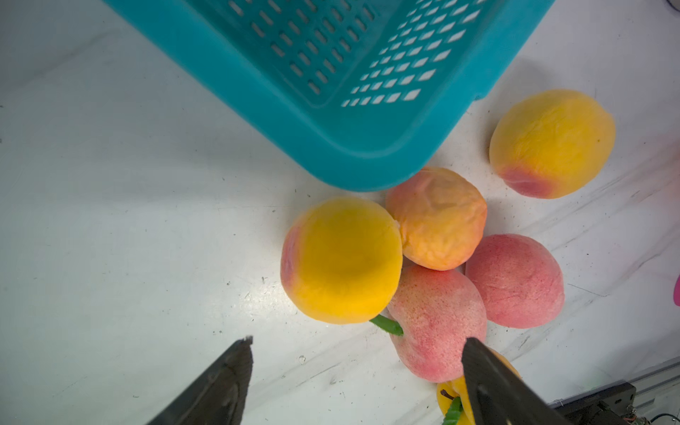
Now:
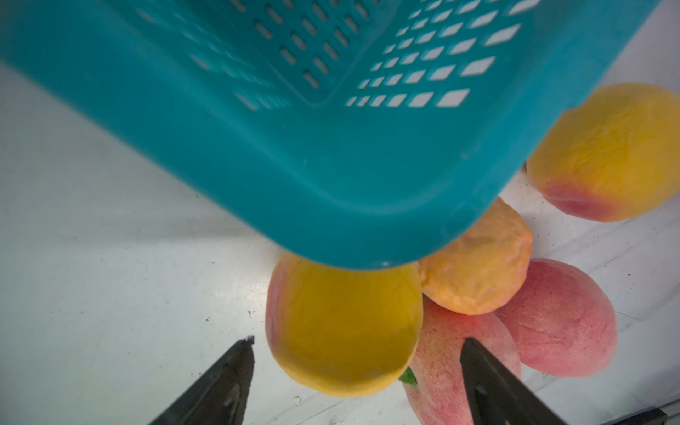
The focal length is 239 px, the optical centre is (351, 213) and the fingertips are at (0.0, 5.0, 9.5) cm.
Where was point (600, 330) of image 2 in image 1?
[548, 284]
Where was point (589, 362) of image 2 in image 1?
[541, 311]
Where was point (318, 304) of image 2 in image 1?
[324, 244]
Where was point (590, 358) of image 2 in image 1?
[542, 307]
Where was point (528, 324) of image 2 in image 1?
[493, 284]
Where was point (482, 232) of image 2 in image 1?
[446, 199]
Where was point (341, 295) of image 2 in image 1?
[341, 237]
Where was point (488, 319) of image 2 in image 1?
[459, 276]
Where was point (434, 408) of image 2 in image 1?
[415, 345]
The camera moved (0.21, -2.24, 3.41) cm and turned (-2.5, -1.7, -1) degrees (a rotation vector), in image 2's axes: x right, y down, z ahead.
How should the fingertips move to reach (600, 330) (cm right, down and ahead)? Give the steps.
Same point in image 1: (548, 284)
Lens distortion: small
Without the rotation = (548, 284) rotated by (2.5, 1.7, 1) degrees = (556, 278)
Parallax in y = 278 − 330 = -52 px
Pixels from centre = 278 − 213 = 65 px
Depth = (focal length × move down − pixels from centre × move ahead) / parallax = (239 × (-2.24) − 65 × 3.41) / (-52) = (-535.36 − 221.65) / (-52) = -757.01 / (-52) = 14.6 cm
Right of the camera ≈ 15.2 cm
Down from the camera ≈ 6.7 cm
From the fingertips = (right, down, depth) − fingertips = (15.2, 6.7, 14.6) − (0.0, 5.0, 9.5) = (15.2, 1.7, 5.1) cm
If I closed now, would that point be between the fingertips? no
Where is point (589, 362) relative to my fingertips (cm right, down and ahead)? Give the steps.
Same point in image 1: (541, 311)
Lens distortion: small
Without the rotation = (541, 311) rotated by (2.5, 1.7, 1) degrees = (548, 305)
Parallax in y = 305 − 362 = -57 px
Pixels from centre = 305 − 213 = 92 px
Depth = (focal length × move down − pixels from centre × move ahead) / parallax = (239 × (-2.24) − 92 × 3.41) / (-57) = (-535.36 − 313.72) / (-57) = -849.08 / (-57) = 14.9 cm
Right of the camera ≈ 14.9 cm
Down from the camera ≈ 8.7 cm
From the fingertips = (right, down, depth) − fingertips = (14.9, 8.7, 14.9) − (0.0, 5.0, 9.5) = (14.9, 3.7, 5.4) cm
If I closed now, would that point be between the fingertips? no
